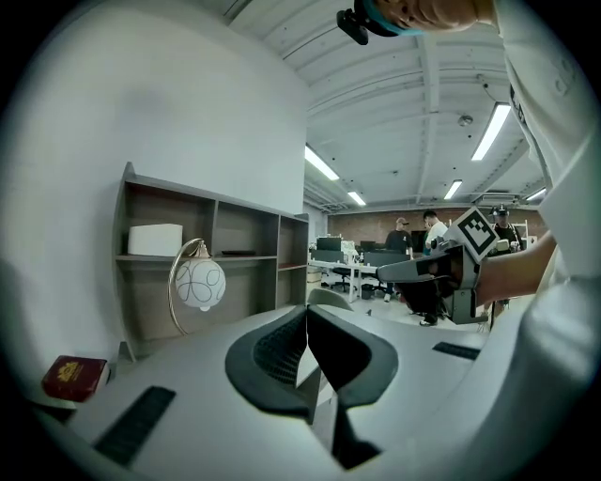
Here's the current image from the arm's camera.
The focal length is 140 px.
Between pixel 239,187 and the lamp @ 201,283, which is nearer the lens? In the comparison between the lamp @ 201,283 and pixel 239,187, the closer to the camera is the lamp @ 201,283.
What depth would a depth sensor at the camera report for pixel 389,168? The distance between the lens and pixel 389,168 is 117.2 in.
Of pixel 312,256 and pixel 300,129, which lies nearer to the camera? For pixel 312,256 versus pixel 300,129, closer to the camera is pixel 300,129.
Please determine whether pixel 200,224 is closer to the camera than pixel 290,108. Yes.
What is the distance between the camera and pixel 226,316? Pixel 226,316 is at a depth of 22.9 in.
